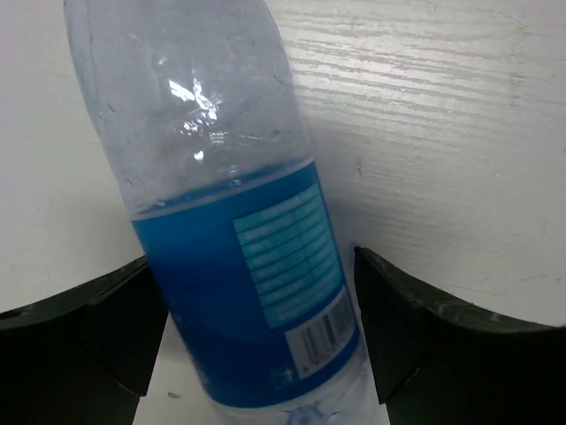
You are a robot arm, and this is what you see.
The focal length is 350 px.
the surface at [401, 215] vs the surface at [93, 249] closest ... The surface at [401, 215]
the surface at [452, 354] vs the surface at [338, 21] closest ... The surface at [452, 354]
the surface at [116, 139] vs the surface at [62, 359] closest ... The surface at [62, 359]
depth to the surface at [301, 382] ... 103 mm
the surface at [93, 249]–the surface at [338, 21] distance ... 146 mm
